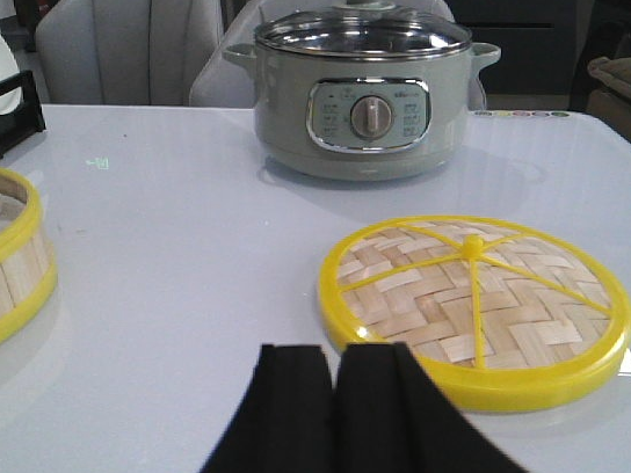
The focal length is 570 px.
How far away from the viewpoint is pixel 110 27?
1.49m

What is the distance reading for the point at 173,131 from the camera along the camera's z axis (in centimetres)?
77.2

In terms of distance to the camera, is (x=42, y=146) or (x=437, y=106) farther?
(x=42, y=146)

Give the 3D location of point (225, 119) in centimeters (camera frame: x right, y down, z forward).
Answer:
(-12.8, -16.6, 81.8)

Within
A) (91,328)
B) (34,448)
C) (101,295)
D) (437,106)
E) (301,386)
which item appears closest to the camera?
(301,386)

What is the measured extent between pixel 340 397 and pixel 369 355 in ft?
0.05

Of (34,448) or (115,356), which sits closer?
(34,448)

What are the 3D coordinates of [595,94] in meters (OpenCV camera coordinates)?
(0.785, -0.398, 1.595)

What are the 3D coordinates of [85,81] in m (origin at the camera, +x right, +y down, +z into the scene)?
(-0.593, -0.399, 1.495)

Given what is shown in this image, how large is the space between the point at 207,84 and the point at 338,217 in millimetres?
480

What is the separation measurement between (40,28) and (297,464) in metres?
1.59

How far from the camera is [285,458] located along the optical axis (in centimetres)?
8.1

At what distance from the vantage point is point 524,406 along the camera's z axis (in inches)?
12.96

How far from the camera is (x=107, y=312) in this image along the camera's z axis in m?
0.42

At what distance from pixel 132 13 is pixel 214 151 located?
963 millimetres

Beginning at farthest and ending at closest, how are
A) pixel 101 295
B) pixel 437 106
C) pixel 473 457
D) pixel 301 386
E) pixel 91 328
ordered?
pixel 437 106 > pixel 101 295 > pixel 91 328 > pixel 301 386 > pixel 473 457

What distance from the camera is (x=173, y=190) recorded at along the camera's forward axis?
60.7 cm

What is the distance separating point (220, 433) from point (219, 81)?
28.20 inches

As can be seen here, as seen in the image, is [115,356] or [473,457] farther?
[115,356]

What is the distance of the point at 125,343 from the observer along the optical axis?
0.39 metres

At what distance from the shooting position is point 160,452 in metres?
0.31

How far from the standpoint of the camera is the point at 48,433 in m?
0.32

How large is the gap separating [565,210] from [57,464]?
0.49m
